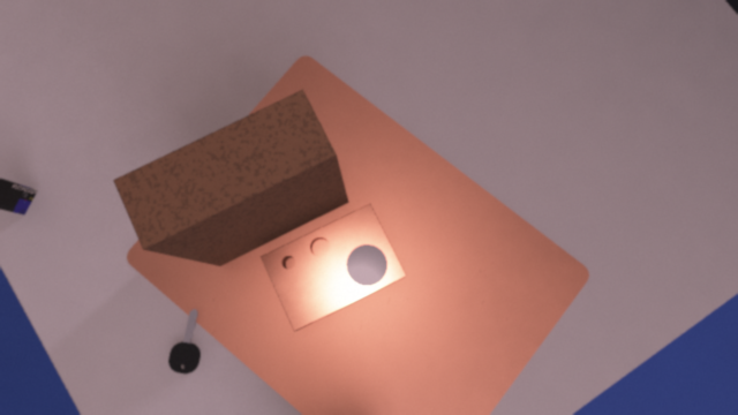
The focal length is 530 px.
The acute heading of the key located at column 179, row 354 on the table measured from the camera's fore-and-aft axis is 13 deg.
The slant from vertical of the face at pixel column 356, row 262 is 90 deg.
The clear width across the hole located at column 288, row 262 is 1.2 centimetres.
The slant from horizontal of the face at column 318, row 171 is 90 deg.
